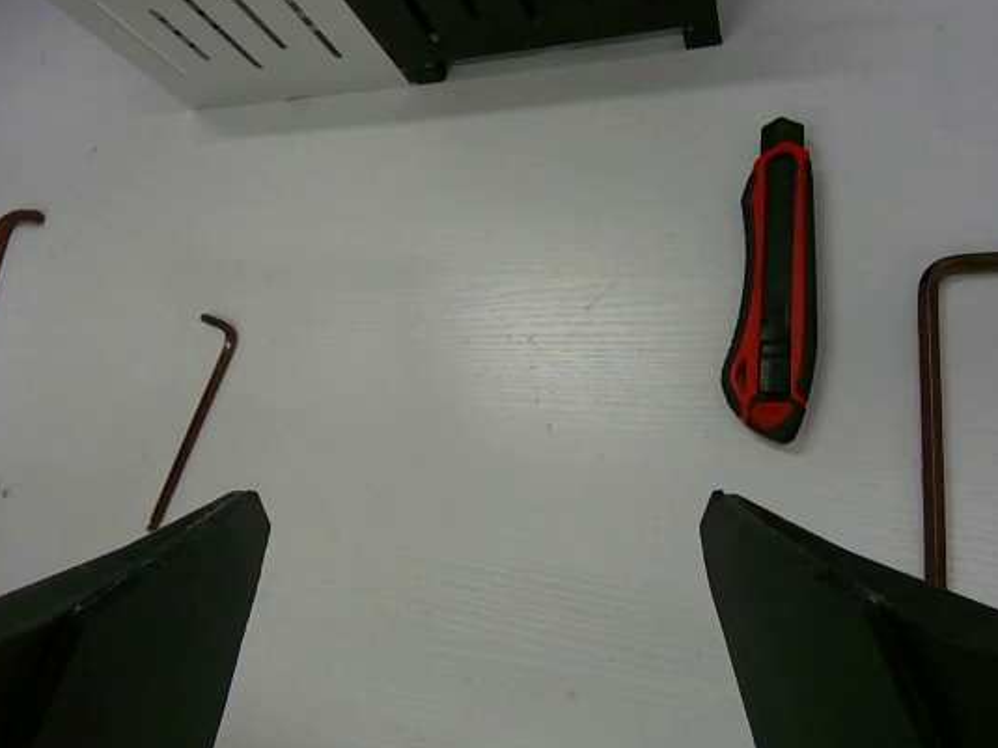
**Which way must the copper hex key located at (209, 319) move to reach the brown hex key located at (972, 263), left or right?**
right

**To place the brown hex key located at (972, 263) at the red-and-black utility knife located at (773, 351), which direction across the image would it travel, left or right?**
left

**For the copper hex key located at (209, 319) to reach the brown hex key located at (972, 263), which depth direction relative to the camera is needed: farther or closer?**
closer

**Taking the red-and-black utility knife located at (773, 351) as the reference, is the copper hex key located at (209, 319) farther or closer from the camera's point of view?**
farther

